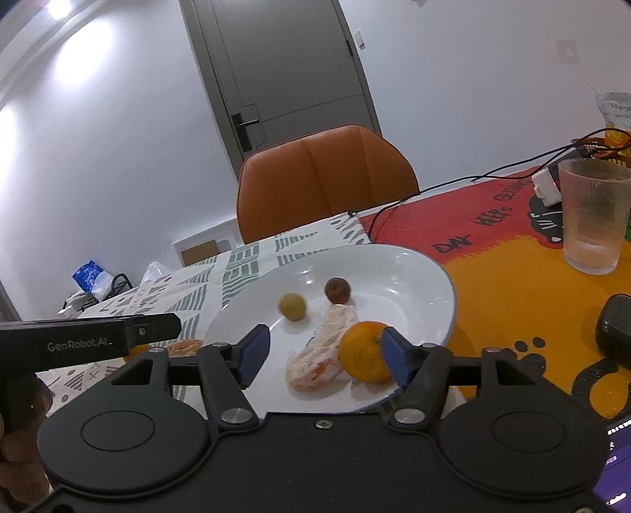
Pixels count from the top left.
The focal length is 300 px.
Input: Using a heat-style depth colormap where near is light and far is dark, would the yellow-green round fruit seen at (292, 306) or the whole orange seen at (364, 351) be the darker patch? Answer the whole orange seen at (364, 351) or the yellow-green round fruit seen at (292, 306).
Output: The yellow-green round fruit
Input: With fake shallow focus locked on the nearest part of the scene, which of the whole orange seen at (364, 351) or the yellow-green round fruit seen at (292, 306) would look crisper?
Output: The whole orange
